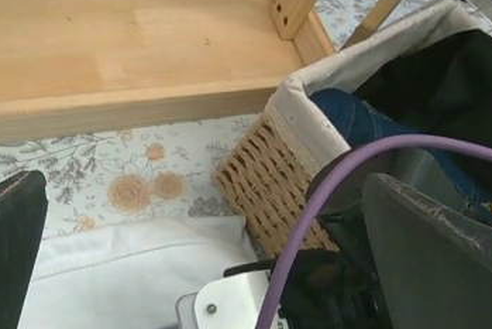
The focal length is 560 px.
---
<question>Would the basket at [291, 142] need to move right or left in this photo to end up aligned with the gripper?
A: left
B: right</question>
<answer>A: left</answer>
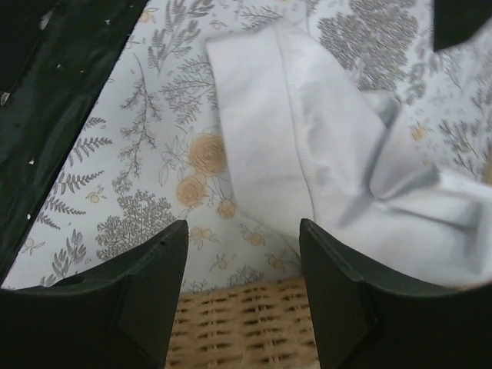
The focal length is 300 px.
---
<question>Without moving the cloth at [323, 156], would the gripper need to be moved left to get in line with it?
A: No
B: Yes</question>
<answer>A: No</answer>
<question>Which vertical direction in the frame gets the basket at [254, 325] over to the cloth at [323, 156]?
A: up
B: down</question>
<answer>A: up</answer>
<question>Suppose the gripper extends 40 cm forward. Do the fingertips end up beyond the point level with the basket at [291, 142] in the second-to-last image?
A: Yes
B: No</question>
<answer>A: Yes</answer>
